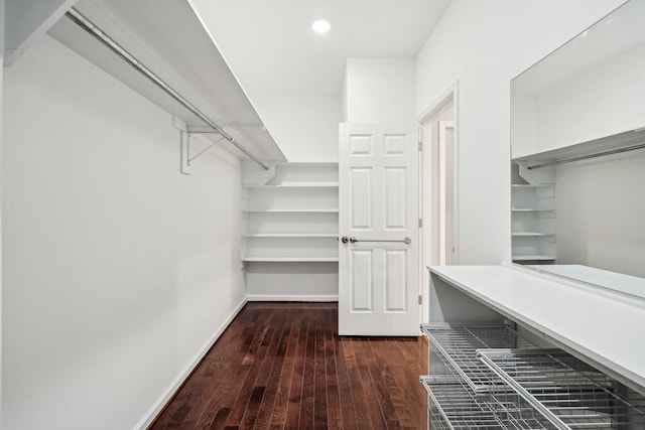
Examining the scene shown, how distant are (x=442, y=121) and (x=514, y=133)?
2089 millimetres

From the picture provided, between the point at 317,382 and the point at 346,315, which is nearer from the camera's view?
the point at 317,382

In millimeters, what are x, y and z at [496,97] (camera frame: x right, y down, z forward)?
(969, -657, 1858)

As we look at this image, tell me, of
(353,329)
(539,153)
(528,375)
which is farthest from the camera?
(353,329)

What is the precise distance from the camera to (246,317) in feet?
12.4

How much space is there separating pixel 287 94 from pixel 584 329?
4.17m

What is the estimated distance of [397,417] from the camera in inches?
76.2

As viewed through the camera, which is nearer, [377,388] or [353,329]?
[377,388]

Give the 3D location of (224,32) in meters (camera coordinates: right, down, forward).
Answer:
(-0.86, -1.60, 2.92)

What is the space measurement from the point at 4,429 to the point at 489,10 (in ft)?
9.24

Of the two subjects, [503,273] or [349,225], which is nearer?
[503,273]

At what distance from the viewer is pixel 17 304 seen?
1.06 metres

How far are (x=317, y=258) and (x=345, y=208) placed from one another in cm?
128

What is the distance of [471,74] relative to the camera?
2156 mm

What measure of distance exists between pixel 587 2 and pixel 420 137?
6.60 ft

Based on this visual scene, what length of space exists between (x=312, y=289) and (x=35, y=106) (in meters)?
3.69

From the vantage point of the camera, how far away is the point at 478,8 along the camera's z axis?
206 centimetres

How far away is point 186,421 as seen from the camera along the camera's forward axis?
6.22 feet

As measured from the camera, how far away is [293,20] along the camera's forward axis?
275cm

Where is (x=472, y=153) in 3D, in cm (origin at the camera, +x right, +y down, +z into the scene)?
(96, -40, 215)

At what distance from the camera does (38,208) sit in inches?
44.8

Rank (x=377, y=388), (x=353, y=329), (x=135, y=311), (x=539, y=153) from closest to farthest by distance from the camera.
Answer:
(x=539, y=153) < (x=135, y=311) < (x=377, y=388) < (x=353, y=329)

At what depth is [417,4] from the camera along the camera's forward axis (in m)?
2.54
